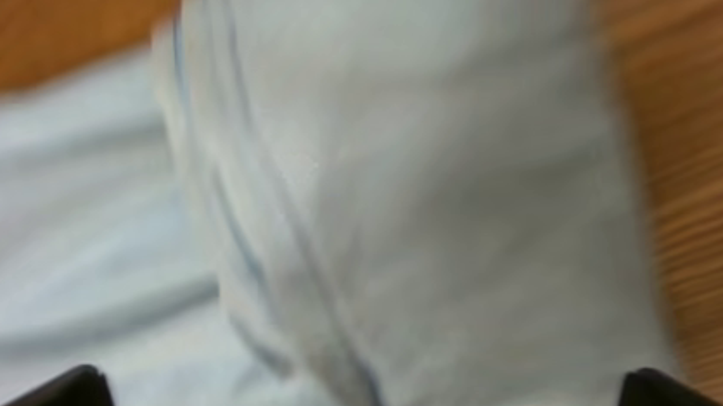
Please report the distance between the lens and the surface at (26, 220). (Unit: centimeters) About 24.3cm from the camera.
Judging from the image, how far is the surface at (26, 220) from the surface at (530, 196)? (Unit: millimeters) Roughly 210mm.
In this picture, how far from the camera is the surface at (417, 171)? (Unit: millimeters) 195mm.
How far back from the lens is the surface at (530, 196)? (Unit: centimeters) About 18.7cm.
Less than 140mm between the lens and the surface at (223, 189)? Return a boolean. false
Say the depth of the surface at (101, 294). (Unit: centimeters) About 24.4cm from the camera.
